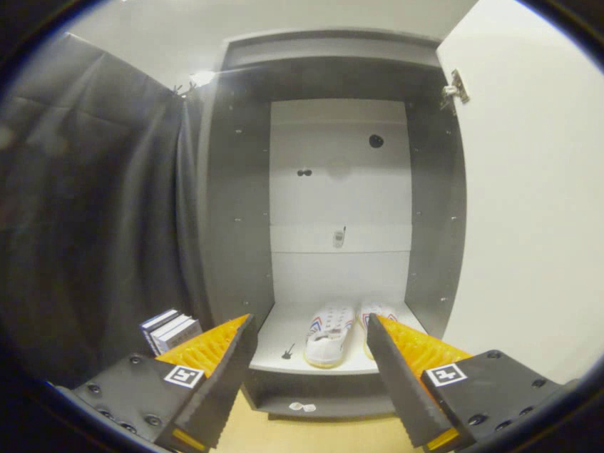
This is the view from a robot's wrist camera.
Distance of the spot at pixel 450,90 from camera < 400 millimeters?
yes
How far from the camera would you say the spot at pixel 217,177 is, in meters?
0.312 meters
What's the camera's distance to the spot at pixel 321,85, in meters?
0.415 meters
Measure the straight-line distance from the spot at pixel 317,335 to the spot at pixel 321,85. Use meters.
0.560 meters
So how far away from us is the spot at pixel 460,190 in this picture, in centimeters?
28.4 centimeters
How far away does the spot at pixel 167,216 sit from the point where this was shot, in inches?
29.3 inches
